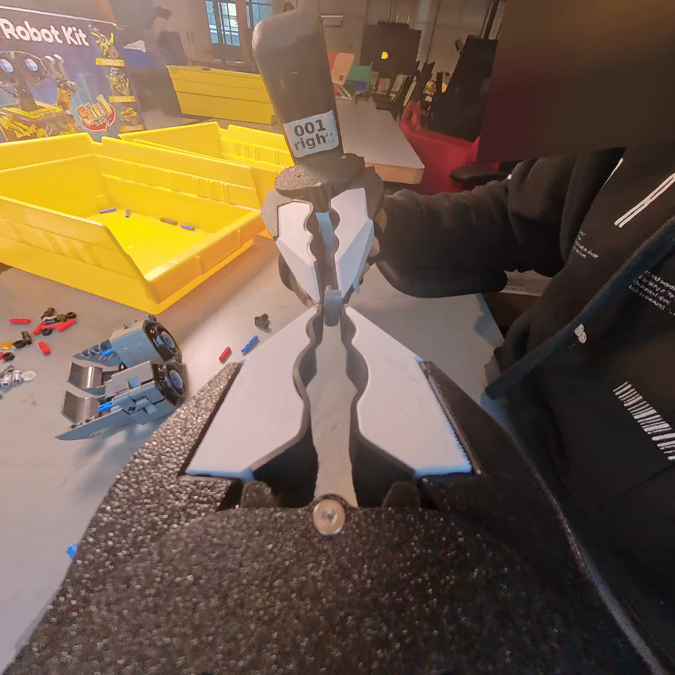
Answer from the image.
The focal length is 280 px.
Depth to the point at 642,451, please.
Maybe 5.9 inches.
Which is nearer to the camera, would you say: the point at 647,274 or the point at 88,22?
The point at 647,274 is closer.
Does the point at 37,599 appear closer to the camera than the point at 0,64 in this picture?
Yes
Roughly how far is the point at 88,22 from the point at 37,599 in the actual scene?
It's about 28.1 inches.
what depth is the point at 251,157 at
It's about 22.6 inches away.
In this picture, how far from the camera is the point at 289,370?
3.7 inches from the camera.
